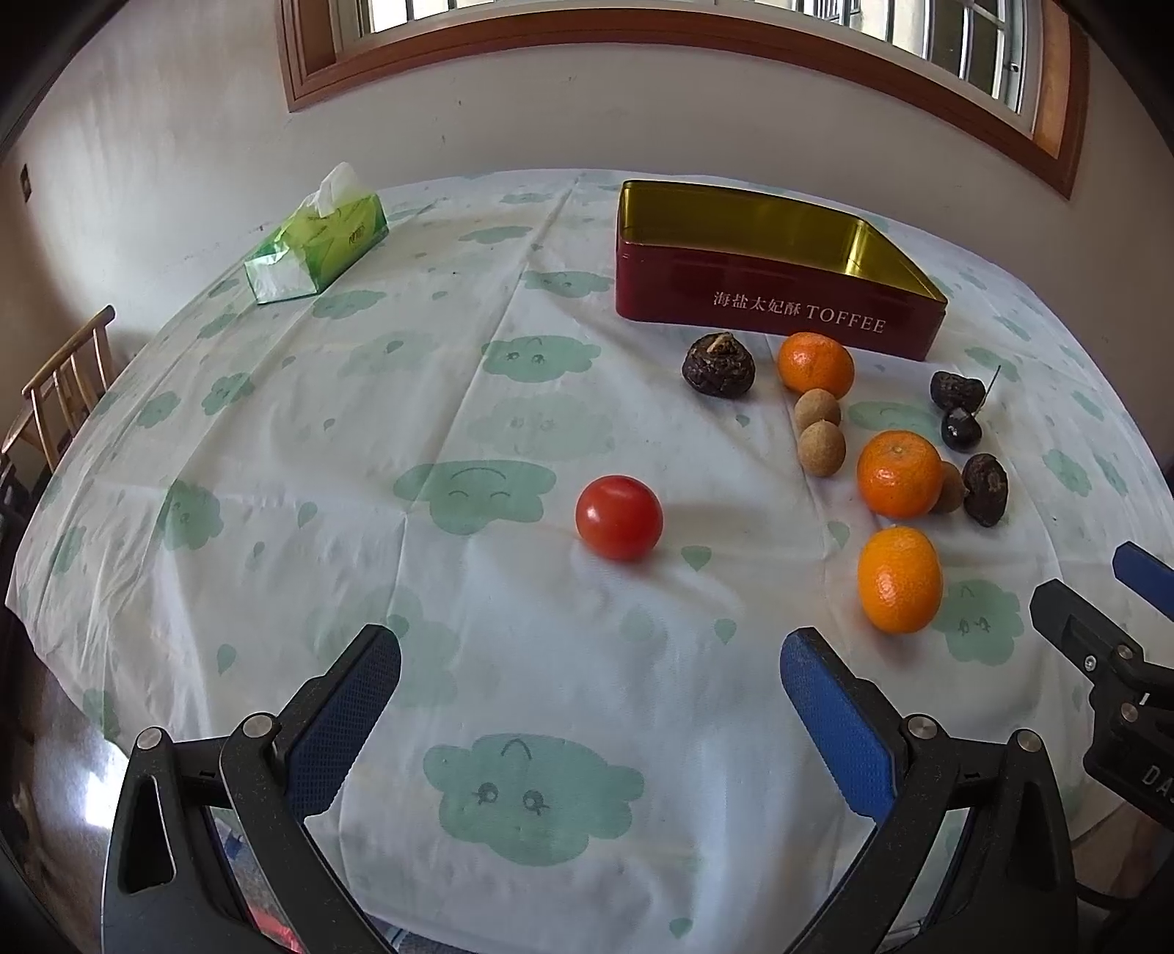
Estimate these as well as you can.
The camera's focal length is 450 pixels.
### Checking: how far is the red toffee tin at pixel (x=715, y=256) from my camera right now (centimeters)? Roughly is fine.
Approximately 23cm.

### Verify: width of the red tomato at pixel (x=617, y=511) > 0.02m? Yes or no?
yes

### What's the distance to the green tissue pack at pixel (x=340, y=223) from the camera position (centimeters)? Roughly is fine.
The depth is 32cm.

